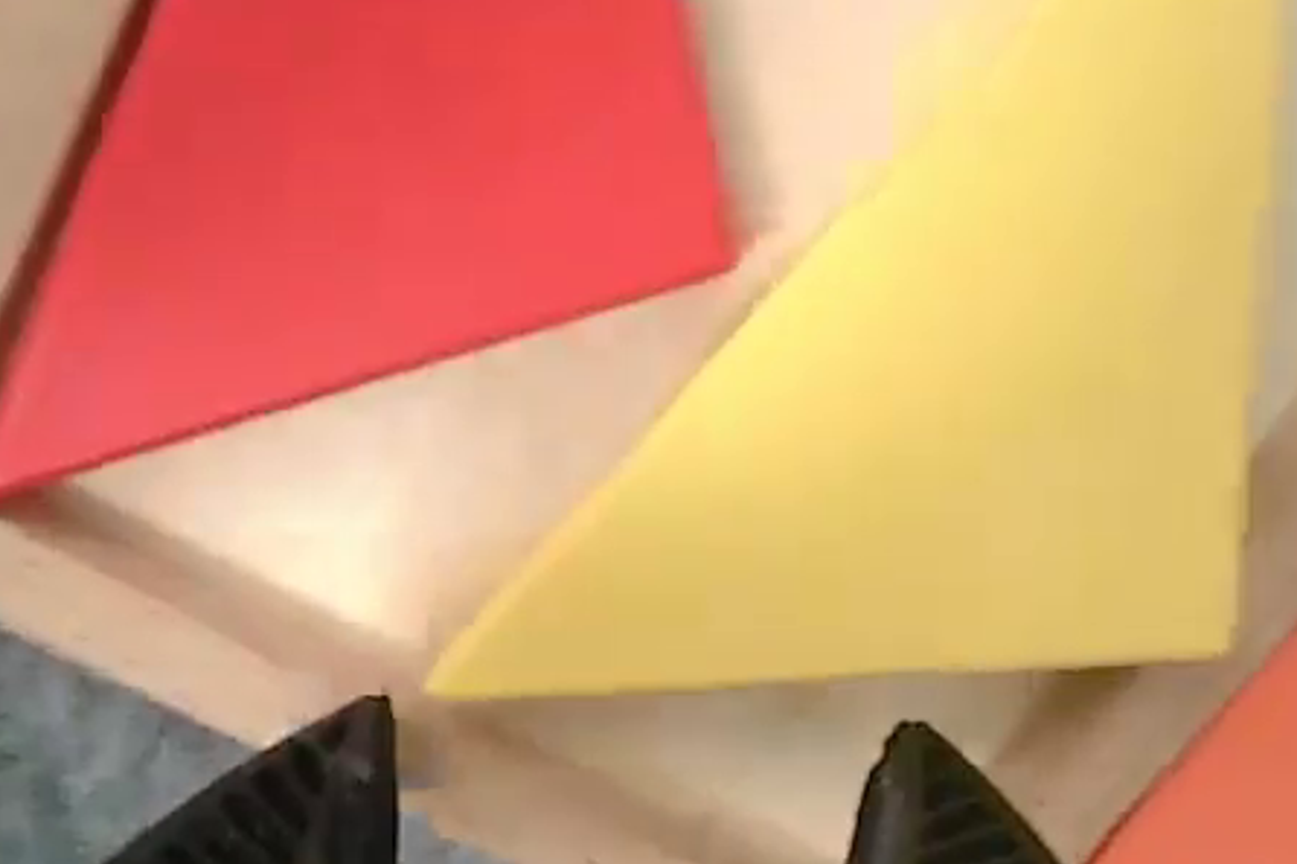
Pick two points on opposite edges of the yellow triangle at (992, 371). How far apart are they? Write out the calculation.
True span ≈ 4.7 cm
Opposite edges: (824, 233), (1237, 573)
Apparent span = √((1237 - 824)² + (573 - 233)²) = 535 px
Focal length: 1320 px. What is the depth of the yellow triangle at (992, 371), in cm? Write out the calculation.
Depth = focal length × true span / apparent span = 1320 × 4.7 / 535 = 11.6 cm
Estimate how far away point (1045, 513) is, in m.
0.11
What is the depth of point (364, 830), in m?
0.11
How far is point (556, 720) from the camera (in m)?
0.13
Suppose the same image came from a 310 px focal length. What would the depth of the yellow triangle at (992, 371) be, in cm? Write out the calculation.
Depth = focal length × true span / apparent span = 310 × 4.7 / 535 = 2.7 cm
